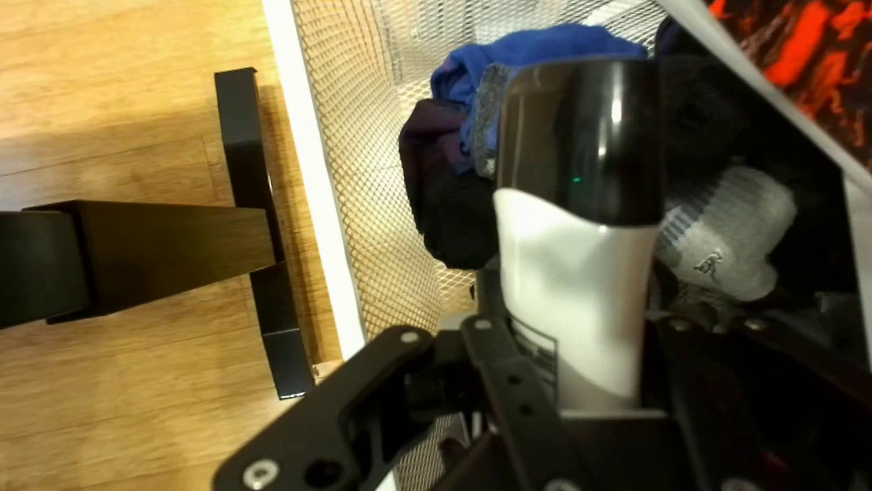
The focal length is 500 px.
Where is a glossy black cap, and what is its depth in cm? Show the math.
Location: (580, 152)
Edges: (580, 60), (580, 216)
Span in the image = 216 − 60 = 156 px
True span ≈ 3.5 cm
Depth = focal length × true span / span in the image = 500 × 3.5 / 156 = 11.2 cm
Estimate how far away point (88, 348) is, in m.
1.167
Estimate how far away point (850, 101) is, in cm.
14.7
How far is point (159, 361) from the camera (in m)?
1.163
